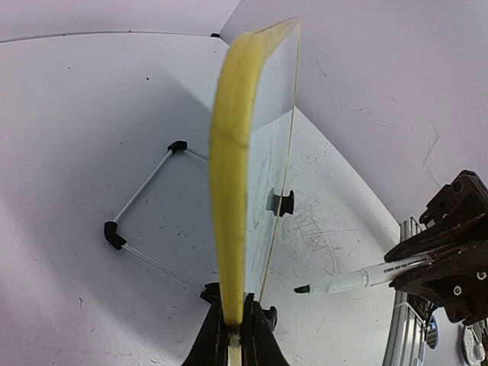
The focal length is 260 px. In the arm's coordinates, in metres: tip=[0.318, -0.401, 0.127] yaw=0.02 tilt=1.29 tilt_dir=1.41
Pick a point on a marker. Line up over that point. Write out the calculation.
Marker: pixel (383, 272)
Going straight down, the gripper lands at: (154, 341)
Offset right in the picture ≈ 0.058 m
Offset up in the picture ≈ 0.012 m
Picture right, in the arm's axes = (cos(yaw), sin(yaw)) = (cos(0.02), sin(0.02)) = (1.000, 0.020)
Picture up, in the arm's axes = (-sin(yaw), cos(yaw)) = (-0.020, 1.000)
Move = offset right × picture right + offset up × picture up = 0.058 × (1.000, 0.020) + 0.012 × (-0.020, 1.000) = (0.058, 0.013) m
New position = tip + move = (0.318, -0.401) + (0.058, 0.013) = (0.376, -0.388) m
Length of the move = √(0.058² + 0.013²) = 0.059 m
Lined up to begin with (within 0.02 m)? 0.059 ≥ 0.02, so no
